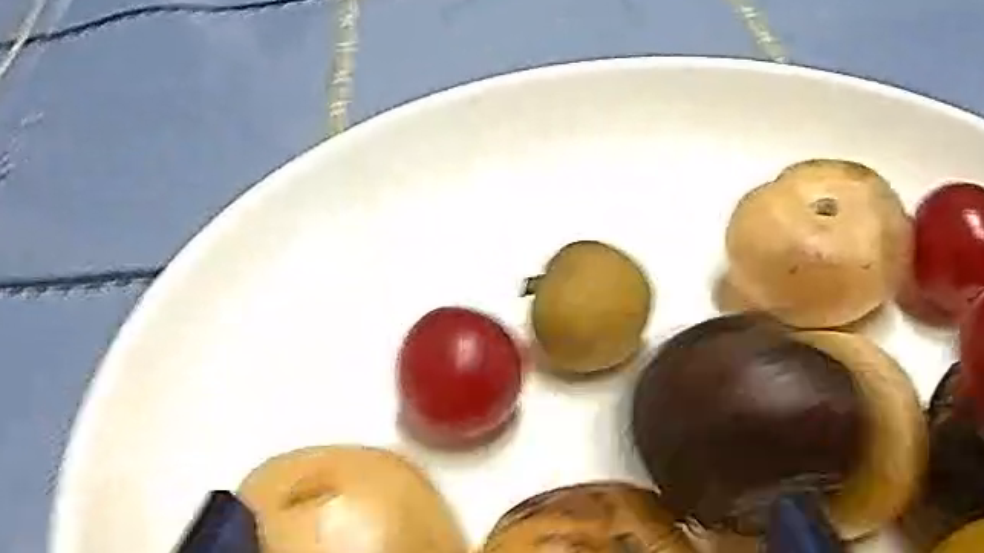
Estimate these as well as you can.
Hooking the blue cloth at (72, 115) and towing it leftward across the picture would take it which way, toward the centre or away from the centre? away from the centre
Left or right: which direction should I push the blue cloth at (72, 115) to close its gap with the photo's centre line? right
